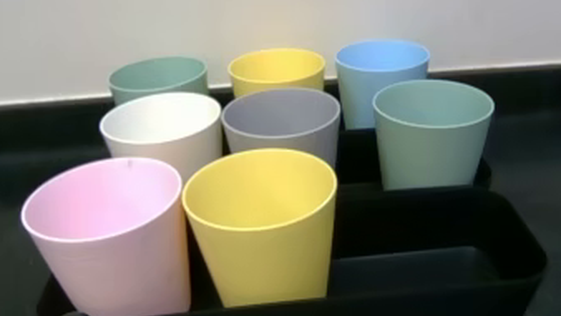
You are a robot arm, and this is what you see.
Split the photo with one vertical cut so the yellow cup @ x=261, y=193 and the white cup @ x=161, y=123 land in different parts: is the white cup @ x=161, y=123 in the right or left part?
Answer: left
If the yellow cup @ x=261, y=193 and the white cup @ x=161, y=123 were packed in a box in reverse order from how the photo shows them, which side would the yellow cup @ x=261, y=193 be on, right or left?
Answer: left
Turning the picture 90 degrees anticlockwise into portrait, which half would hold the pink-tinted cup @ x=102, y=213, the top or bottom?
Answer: bottom
